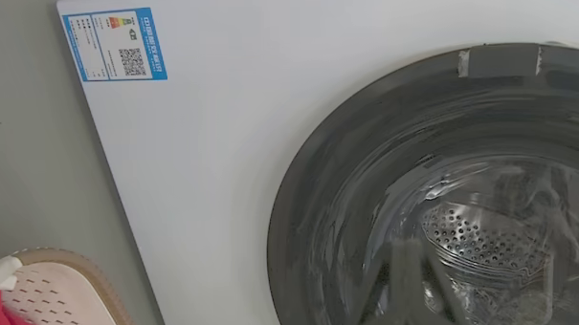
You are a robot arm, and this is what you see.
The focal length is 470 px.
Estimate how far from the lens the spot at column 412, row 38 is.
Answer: It's about 38.5 centimeters away.
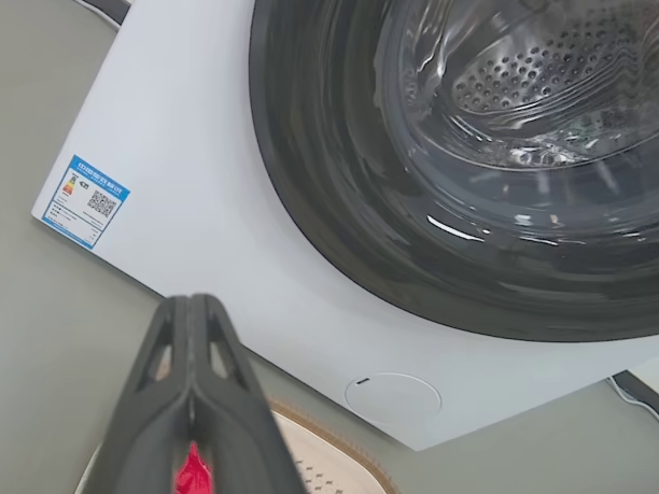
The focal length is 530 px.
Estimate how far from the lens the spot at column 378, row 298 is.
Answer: It's about 50.9 centimeters away.
